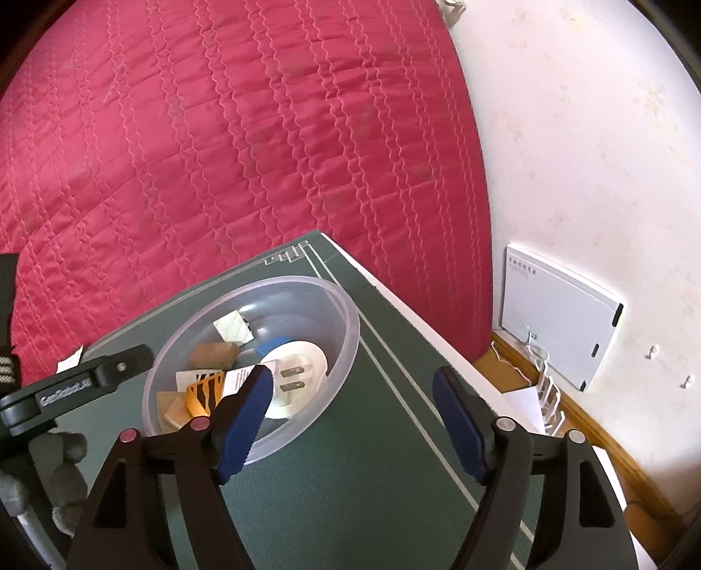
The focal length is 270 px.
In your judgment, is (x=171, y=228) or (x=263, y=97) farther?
(x=171, y=228)

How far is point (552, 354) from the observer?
0.634 metres

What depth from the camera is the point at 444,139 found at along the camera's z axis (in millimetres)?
538

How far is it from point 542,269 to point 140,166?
95.3cm

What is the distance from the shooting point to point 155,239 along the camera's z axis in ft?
1.374

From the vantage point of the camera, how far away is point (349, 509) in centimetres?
12.0

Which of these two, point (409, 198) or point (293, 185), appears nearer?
point (293, 185)

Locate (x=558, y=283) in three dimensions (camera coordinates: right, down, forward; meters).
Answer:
(0.536, -0.035, 0.548)

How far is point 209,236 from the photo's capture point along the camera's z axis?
461 mm

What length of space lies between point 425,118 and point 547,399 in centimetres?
88.8

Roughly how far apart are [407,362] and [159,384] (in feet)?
0.781

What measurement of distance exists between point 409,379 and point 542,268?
631 mm

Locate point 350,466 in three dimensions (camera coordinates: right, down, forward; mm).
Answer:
(0, 105, 144)

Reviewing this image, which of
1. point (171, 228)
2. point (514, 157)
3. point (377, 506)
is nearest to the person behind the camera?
point (377, 506)

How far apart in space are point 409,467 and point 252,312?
238 millimetres

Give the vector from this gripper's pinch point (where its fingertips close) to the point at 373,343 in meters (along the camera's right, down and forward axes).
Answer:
(0.018, 0.003, 0.101)

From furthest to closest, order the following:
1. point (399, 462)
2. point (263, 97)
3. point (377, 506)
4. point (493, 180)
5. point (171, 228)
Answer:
point (493, 180) → point (171, 228) → point (263, 97) → point (399, 462) → point (377, 506)

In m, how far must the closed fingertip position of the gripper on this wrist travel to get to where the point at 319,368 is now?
0.063

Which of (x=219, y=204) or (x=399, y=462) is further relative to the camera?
(x=219, y=204)

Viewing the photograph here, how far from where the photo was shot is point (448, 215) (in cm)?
62.5

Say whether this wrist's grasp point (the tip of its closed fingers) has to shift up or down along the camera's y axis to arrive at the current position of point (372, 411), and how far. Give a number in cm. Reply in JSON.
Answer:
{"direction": "down", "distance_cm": 4.3}

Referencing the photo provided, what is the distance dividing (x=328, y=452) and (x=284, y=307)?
176 millimetres

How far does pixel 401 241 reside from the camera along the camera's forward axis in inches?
23.79

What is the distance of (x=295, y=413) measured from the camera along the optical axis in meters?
0.160

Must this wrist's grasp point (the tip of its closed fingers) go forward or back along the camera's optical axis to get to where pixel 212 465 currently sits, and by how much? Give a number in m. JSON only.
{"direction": "back", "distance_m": 0.073}

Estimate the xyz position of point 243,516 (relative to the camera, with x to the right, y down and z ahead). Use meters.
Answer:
(-0.070, 0.143, 0.121)

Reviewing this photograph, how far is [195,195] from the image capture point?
1.372ft
